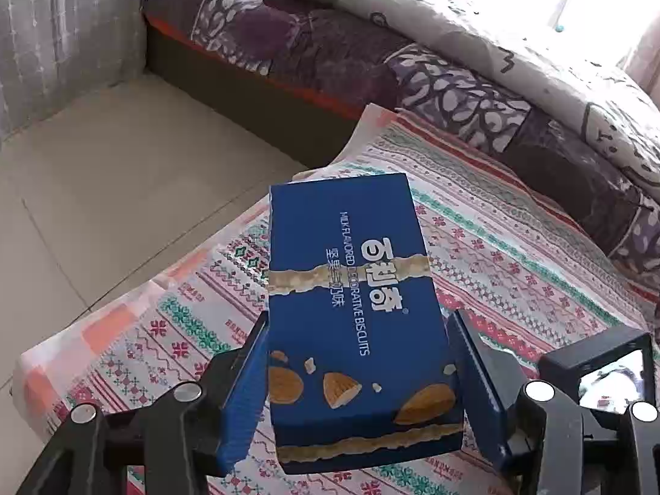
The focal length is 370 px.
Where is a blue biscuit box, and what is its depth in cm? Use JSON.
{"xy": [354, 305], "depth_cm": 11.6}
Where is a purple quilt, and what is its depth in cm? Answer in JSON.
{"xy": [341, 51], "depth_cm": 67.7}
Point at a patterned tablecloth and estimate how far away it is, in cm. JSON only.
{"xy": [493, 263], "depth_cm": 44.4}
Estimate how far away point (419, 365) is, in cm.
10.4
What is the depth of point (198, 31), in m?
0.813
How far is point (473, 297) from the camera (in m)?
0.410
